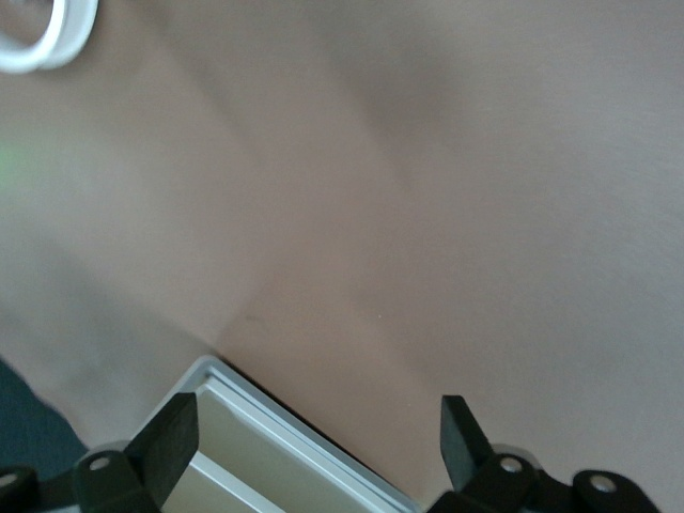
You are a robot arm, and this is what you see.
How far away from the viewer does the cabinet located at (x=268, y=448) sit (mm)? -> The depth is 415 millimetres.
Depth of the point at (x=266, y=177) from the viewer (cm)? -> Depth: 29.2 centimetres.
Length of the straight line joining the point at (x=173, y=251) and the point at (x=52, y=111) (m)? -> Best guess: 0.143 metres.
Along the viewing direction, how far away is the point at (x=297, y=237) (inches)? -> Somewhere near 12.2 inches.
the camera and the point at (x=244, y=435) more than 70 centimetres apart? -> Nope
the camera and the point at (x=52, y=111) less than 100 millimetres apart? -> Nope
